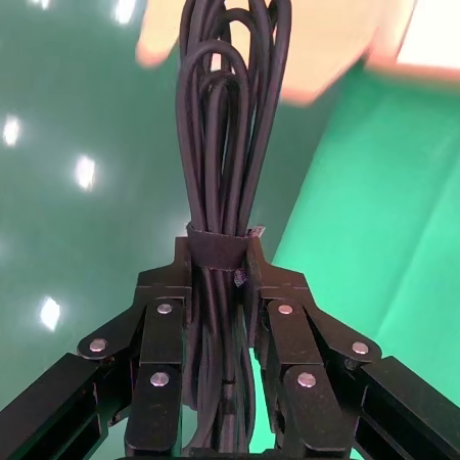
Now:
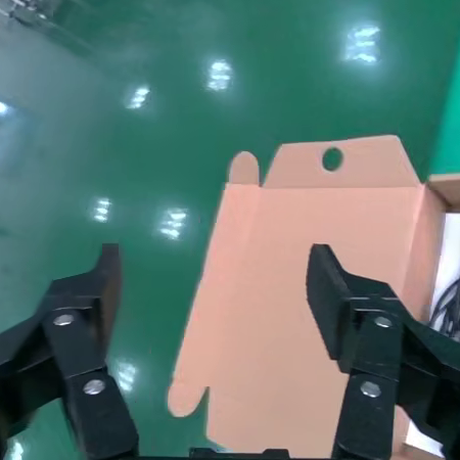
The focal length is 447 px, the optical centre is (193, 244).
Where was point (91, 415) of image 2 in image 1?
on the gripper
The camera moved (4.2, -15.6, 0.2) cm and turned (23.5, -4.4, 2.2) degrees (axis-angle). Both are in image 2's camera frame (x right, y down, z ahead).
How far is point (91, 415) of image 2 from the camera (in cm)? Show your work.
In image 1: it moves with the camera, so can't triangulate
Depth by eye ≈ 8.5 cm
